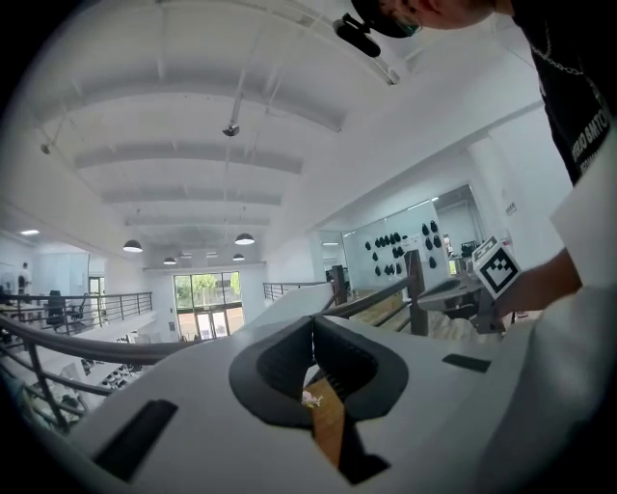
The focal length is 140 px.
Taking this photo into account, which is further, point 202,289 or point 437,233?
point 202,289

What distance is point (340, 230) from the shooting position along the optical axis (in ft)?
13.943

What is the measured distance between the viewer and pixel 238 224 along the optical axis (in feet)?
16.289

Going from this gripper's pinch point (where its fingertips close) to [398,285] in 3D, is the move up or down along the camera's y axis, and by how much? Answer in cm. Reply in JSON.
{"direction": "down", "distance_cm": 28.3}

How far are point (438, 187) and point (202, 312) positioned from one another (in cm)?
910.8

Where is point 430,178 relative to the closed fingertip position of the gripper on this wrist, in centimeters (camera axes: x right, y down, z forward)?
(173.5, -103.7, 151.5)

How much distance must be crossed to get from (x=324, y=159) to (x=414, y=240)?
8.552 ft

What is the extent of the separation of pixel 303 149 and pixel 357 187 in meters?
1.665

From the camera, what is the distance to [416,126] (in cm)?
109.6

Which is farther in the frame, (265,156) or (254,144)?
(265,156)

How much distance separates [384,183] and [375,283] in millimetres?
2983

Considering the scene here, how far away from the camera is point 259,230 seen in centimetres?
603.5

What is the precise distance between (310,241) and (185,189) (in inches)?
139.64

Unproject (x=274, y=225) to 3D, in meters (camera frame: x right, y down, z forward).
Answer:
(-1.252, -0.748, 5.084)

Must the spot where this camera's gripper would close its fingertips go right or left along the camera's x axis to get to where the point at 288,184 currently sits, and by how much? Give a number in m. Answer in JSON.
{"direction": "left", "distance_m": 0.583}

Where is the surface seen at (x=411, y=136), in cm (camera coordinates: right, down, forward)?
(112.0, -120.9, 117.9)

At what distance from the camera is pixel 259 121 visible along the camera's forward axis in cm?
190.0

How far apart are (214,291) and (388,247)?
715.1 cm

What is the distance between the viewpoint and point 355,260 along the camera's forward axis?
4235 mm

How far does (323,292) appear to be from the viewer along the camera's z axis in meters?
2.343

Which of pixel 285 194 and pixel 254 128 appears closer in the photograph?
pixel 254 128

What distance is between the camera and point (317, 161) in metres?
2.712

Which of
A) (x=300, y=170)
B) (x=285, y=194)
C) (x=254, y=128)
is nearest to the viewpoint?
(x=254, y=128)

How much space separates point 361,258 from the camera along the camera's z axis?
4.186 m

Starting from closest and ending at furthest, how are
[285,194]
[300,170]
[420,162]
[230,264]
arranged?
1. [420,162]
2. [300,170]
3. [285,194]
4. [230,264]

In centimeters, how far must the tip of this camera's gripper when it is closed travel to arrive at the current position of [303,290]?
214.0

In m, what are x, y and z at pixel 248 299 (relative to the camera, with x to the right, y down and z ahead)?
(-2.778, 2.435, 6.123)
